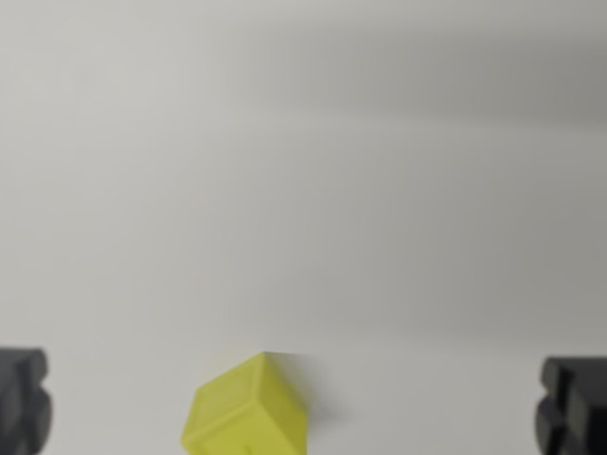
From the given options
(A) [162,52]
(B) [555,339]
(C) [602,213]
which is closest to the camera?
(A) [162,52]

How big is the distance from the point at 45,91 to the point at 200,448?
0.23 m

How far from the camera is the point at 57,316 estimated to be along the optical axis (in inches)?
15.90

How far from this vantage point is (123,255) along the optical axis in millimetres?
391

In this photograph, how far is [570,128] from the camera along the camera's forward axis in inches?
14.27

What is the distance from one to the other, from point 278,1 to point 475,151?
142mm

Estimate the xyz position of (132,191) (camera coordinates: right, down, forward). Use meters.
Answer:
(-0.104, -0.022, 0.378)

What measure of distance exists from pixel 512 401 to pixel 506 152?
0.17 metres

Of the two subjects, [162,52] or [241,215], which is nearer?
[162,52]

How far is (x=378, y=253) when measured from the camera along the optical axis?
388mm

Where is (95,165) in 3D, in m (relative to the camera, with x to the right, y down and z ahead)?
(-0.125, -0.037, 0.373)

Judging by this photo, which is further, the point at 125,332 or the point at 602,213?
the point at 125,332

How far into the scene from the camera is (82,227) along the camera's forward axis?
38.6 cm

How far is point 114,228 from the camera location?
385 mm

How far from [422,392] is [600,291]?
0.421ft

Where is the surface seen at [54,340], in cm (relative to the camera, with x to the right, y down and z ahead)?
(-16.1, 7.3, 40.9)

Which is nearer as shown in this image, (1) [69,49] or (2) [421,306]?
(1) [69,49]

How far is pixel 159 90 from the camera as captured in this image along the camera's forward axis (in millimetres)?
359

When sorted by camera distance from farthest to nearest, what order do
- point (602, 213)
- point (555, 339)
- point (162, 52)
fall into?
point (555, 339) > point (602, 213) > point (162, 52)

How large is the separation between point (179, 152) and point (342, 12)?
12.4 centimetres

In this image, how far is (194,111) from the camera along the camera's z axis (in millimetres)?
363

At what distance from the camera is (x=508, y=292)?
1.293ft

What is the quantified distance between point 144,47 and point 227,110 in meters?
0.06
